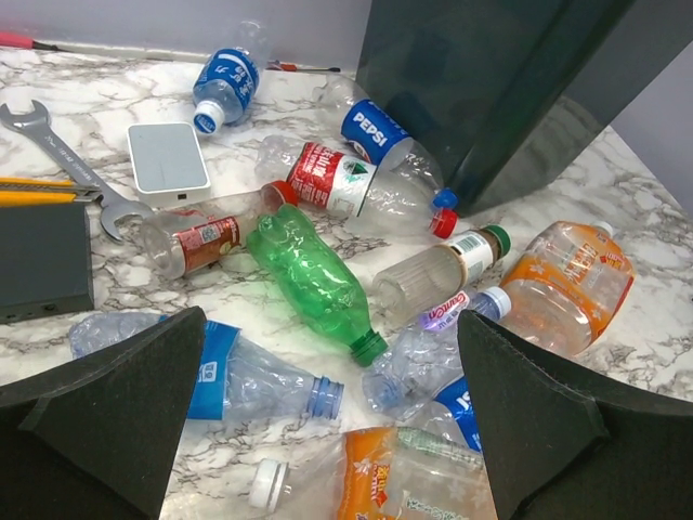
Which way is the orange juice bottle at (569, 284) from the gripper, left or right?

Right

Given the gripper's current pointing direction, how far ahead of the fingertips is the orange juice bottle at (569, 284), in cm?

17.0 centimeters

